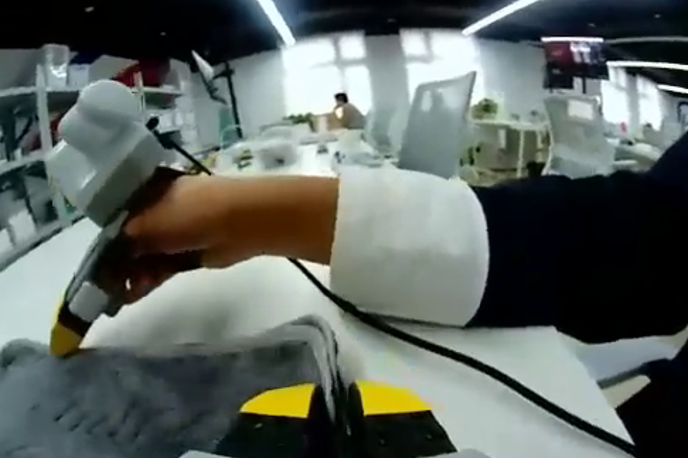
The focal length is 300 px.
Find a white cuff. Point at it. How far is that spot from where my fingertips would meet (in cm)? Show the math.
Where the fingertips would meet: at (323, 367), depth: about 12.4 cm
White cuff: at (411, 236), depth: about 16.5 cm
Forward = object depth - fingertip depth = 16.5 - 12.4 = 4.1 cm
Right of the fingertips: about 4.9 cm
Down from the fingertips: about -5.9 cm
Total distance = sqrt(forward^2 + right^2 + down^2) = sqrt(4.1^2 + 4.9^2 + (-5.9)^2) = 8.7 cm
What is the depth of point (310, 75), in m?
4.746
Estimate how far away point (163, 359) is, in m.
0.163
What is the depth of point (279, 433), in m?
0.077
